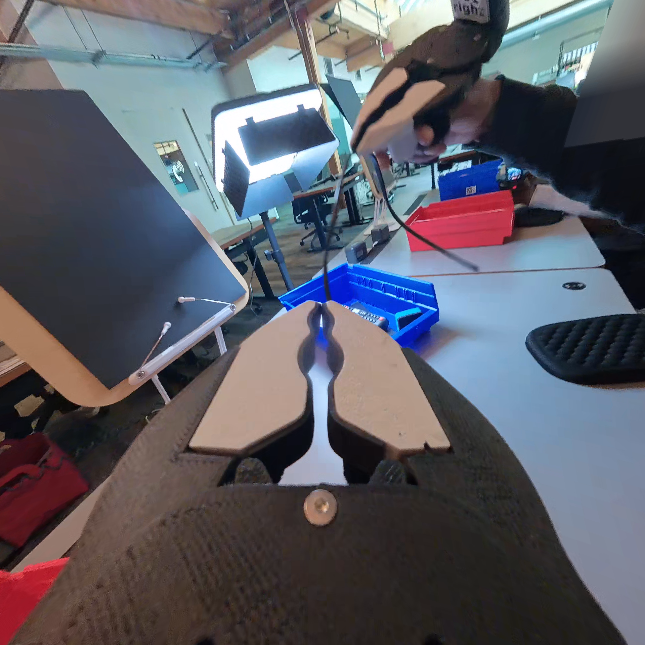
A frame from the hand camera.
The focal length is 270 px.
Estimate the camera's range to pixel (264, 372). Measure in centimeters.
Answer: 8.4 cm
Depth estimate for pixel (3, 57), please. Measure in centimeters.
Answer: 327.2 cm
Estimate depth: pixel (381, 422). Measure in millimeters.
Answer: 70 mm
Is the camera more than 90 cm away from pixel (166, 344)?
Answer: No
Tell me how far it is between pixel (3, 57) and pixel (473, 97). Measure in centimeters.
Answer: 581.9 cm
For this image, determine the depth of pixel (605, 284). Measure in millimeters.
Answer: 525 mm
